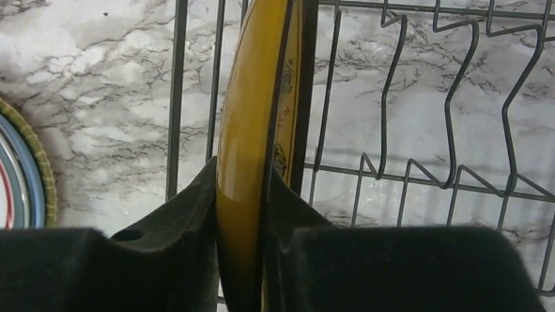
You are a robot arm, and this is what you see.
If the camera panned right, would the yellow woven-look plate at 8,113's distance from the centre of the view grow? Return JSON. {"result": "yes"}
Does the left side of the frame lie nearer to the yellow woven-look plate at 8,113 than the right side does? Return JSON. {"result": "yes"}
